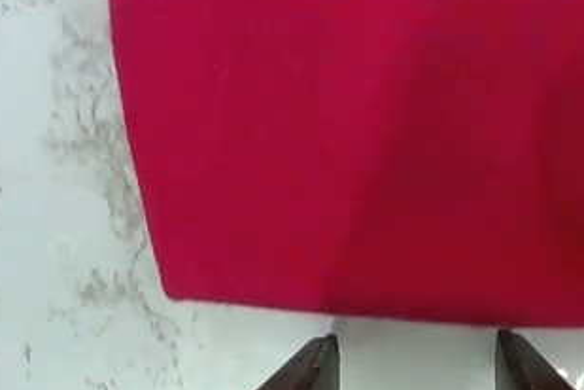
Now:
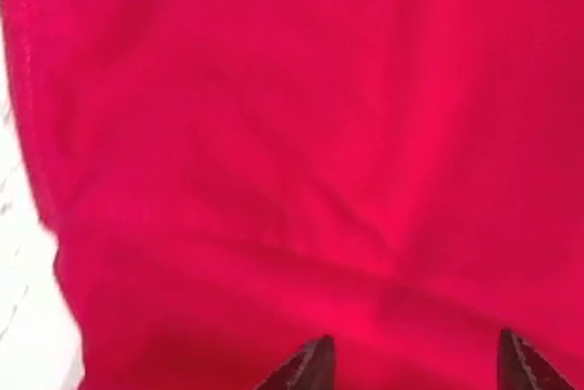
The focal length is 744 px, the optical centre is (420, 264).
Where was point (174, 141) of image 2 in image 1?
out of view
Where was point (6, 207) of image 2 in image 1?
out of view
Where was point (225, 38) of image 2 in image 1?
out of view
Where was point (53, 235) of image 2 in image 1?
out of view
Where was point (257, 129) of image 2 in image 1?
out of view
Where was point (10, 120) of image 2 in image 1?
out of view
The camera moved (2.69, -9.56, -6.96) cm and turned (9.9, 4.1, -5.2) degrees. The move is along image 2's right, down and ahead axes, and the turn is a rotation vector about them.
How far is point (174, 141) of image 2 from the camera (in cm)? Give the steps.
Same point in image 1: out of view, so can't triangulate
Estimated depth ~ 18.4 cm
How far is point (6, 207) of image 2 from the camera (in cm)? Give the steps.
Same point in image 1: out of view, so can't triangulate
Estimated depth ~ 19.3 cm
